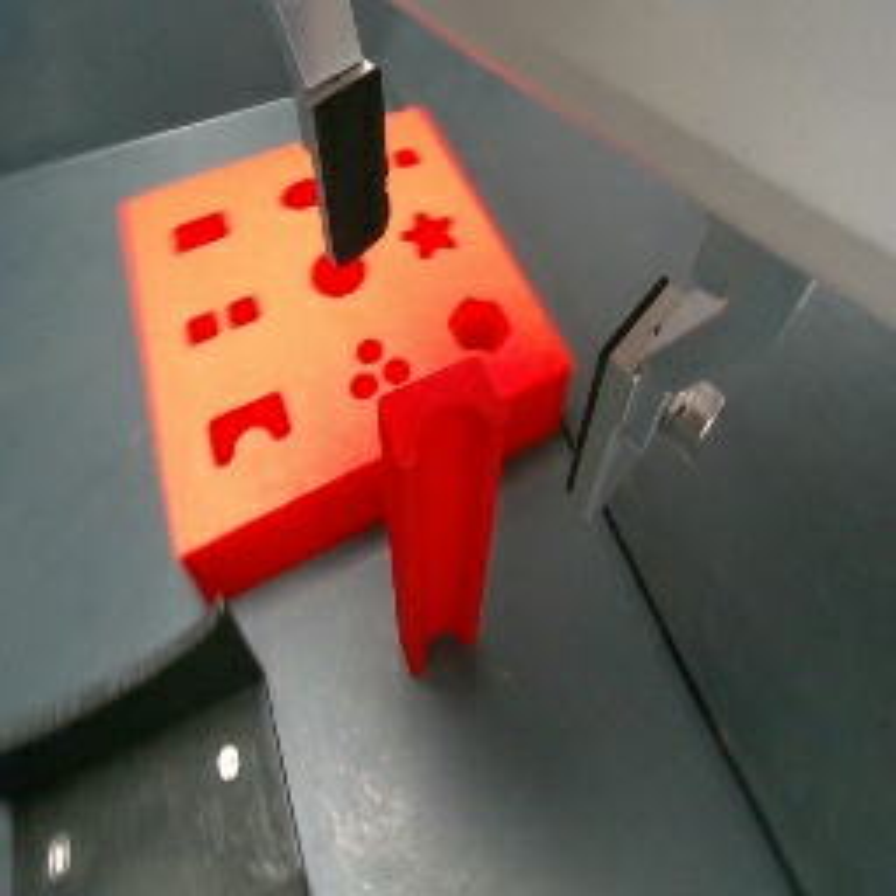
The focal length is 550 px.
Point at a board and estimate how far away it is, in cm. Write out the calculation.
Pixel: (260, 334)
Edge pixels: (147, 414), (500, 236)
Apparent span = √((500 - 147)² + (414 - 236)²) = 395 px
Physical span ≈ 23.2 cm
Distance = focal length · physical span / apparent span = 550 · 23.2 / 395 = 32.3 cm
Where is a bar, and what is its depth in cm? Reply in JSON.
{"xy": [442, 509], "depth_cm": 21.7}
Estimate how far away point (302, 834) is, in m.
0.256
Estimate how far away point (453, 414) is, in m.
0.181
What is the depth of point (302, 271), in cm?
34.9
